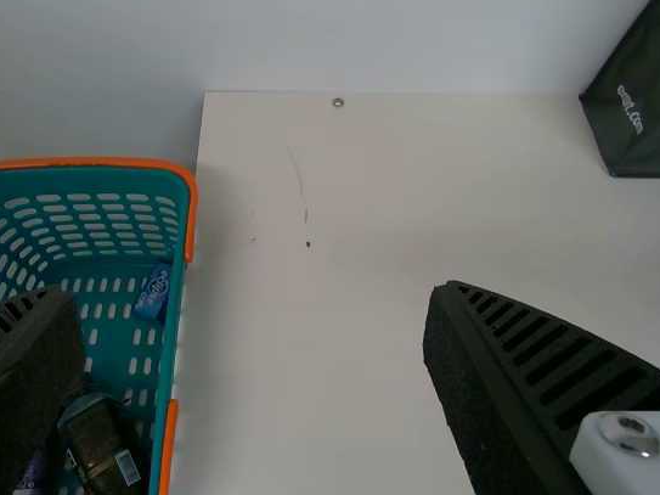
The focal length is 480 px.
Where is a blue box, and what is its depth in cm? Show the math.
Location: (153, 288)
Edge pixels: (147, 319), (160, 263)
Size in pixels = √((160 − 147)² + (319 − 263)²) = 57 px
Physical size ≈ 7.6 cm
Distance from the camera = focal length × physical size / size in pixels = 480 × 7.6 / 57 = 64.0 cm
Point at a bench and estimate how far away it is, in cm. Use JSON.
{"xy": [316, 372], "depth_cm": 44.4}
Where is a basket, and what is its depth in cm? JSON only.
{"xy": [57, 163], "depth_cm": 50.5}
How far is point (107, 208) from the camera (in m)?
0.560
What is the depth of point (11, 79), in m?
0.592
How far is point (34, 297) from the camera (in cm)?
10.7
